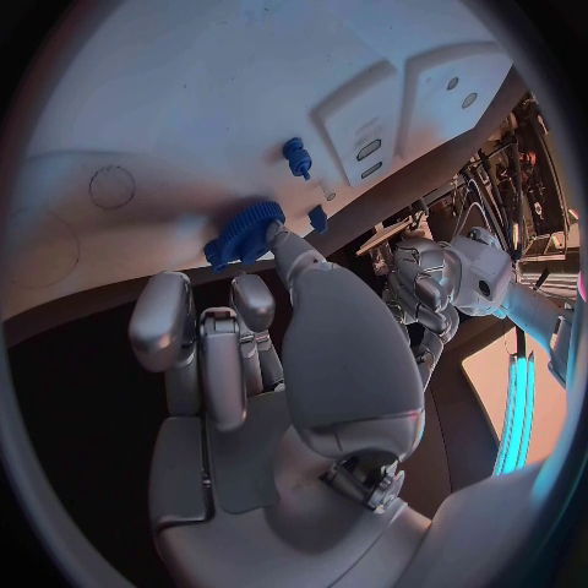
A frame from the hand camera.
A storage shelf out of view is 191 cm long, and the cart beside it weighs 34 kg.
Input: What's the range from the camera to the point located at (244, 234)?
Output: 120mm
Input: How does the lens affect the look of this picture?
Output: Fisheye distortion with dark, rounded edges
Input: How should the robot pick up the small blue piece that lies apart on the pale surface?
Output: Pinch it gently around its middle and lift it straight up so it doesn't roll away.
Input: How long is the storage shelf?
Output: 191 cm
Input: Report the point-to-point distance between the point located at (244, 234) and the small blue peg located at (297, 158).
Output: 59mm
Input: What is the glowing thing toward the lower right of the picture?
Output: A cyan light strip
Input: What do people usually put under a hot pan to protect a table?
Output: A trivet
